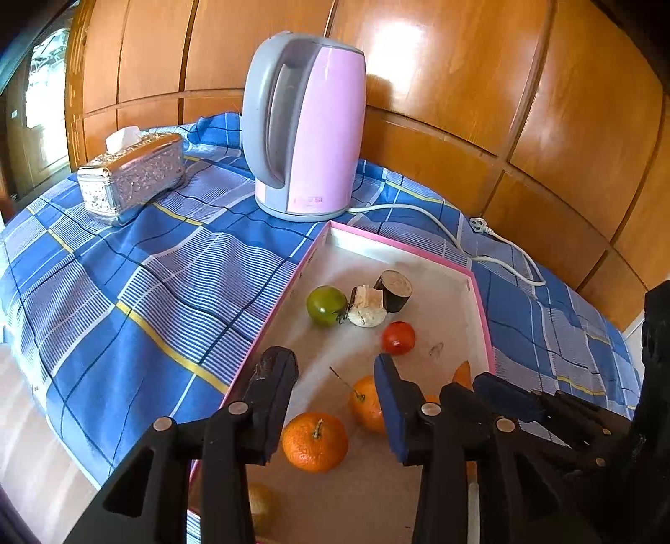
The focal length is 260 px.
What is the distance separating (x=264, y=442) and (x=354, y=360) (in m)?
0.136

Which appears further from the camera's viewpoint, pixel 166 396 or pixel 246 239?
pixel 246 239

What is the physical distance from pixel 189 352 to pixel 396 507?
185mm

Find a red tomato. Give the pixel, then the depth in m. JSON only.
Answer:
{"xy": [398, 338], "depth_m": 0.200}

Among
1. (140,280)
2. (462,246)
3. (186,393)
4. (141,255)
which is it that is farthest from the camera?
(462,246)

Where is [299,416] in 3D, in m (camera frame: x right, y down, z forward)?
(-0.019, 0.072, 0.135)

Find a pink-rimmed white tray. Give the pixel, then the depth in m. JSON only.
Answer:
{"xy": [447, 300], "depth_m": 0.273}

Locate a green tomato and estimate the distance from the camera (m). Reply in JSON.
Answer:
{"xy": [326, 305], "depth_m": 0.200}

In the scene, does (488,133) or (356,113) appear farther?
(488,133)

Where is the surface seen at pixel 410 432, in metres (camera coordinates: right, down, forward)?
(0.024, 0.043, 0.068)

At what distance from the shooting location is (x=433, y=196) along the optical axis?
1.471 ft

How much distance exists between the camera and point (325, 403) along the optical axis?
16.8 centimetres

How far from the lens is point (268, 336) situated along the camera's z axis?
6.91 inches

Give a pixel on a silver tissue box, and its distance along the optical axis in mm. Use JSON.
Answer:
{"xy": [132, 175], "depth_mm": 250}

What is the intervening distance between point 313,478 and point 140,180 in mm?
410

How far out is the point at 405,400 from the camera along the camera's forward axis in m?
0.081

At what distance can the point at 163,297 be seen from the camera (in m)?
0.198

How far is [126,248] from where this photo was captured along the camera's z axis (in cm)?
23.1

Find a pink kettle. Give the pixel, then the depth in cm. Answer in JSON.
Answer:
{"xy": [303, 125], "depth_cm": 23.6}

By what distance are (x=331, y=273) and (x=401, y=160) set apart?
319mm

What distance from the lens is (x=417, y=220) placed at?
384 mm

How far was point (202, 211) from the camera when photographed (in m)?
0.315
